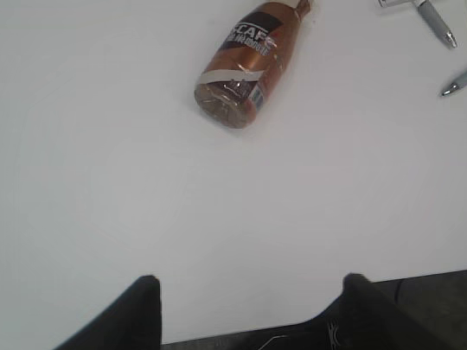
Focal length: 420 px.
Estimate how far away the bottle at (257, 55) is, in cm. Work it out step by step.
Actual size ≈ 5.5 cm
Edge pixels: (228, 36), (283, 72)
Size in pixels = sqrt((283 - 228)^2 + (72 - 36)^2) = 66 px
Distance from the camera = focal length * actual size / size in pixels = 420 * 5.5 / 66 = 35.0 cm
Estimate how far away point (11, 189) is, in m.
0.359
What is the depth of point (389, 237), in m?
0.384
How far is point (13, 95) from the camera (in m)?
0.377
